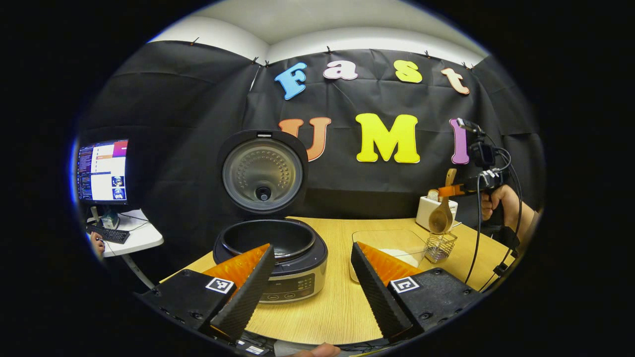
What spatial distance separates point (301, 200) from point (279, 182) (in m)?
0.076

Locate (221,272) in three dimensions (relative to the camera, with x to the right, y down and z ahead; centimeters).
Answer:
(-6.5, 7.2, 7.4)

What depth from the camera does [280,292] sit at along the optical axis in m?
0.174

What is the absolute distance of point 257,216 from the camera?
0.357 meters

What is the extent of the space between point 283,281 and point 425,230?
2.146ft

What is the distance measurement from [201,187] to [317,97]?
0.903 m

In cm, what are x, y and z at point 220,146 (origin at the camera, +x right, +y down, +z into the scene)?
(-58.5, -23.4, 80.6)

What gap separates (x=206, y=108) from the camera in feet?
2.237

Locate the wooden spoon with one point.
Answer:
(440, 217)

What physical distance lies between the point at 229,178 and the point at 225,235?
0.474 feet

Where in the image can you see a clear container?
(392, 245)

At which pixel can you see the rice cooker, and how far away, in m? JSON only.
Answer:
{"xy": [296, 267], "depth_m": 0.187}

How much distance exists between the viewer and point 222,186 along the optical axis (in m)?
0.310

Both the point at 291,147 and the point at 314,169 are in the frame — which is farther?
the point at 314,169

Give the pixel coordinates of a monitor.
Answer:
[102,171]

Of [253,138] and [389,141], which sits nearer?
[253,138]

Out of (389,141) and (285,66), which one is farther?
(285,66)

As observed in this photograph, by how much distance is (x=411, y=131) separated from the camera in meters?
0.641

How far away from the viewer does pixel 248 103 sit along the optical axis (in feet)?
3.007

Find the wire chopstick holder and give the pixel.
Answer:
[440, 246]

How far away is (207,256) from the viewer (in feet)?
1.030

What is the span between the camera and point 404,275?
0.237 ft
